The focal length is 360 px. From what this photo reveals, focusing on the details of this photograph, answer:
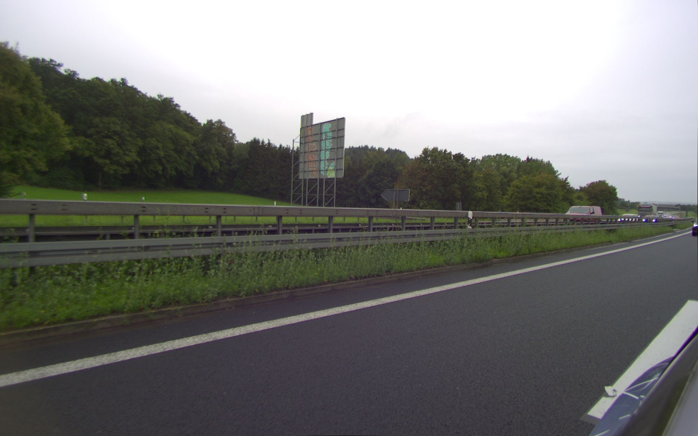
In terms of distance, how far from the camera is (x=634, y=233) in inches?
962

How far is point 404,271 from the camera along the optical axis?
29.0 ft

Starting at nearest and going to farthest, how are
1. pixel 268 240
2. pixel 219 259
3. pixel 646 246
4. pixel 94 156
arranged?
pixel 219 259 < pixel 268 240 < pixel 646 246 < pixel 94 156

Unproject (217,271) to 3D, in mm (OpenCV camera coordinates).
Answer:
(-2252, 987, 6385)

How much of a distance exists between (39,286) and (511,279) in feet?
28.7

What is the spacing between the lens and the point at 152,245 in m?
5.73

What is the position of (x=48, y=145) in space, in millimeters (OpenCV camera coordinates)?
(-19605, -4340, 23938)

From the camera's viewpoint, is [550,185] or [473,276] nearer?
[473,276]

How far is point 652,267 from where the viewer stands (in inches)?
415

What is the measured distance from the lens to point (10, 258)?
4.61 m

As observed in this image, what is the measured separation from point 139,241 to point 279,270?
7.91ft

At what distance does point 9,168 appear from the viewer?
22624mm

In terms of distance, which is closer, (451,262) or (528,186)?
(451,262)

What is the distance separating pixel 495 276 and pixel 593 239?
42.7 ft

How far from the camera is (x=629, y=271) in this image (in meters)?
9.86

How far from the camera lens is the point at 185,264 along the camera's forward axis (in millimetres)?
6084

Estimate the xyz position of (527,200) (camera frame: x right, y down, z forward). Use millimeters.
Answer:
(34733, -2395, 68433)

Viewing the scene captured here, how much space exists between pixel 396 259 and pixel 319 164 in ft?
64.6

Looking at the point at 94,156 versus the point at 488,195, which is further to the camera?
the point at 94,156

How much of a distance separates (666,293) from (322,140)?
23033mm

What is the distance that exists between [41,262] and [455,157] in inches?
2006

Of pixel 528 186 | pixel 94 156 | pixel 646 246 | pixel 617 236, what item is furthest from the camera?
pixel 94 156

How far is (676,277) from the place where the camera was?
348 inches
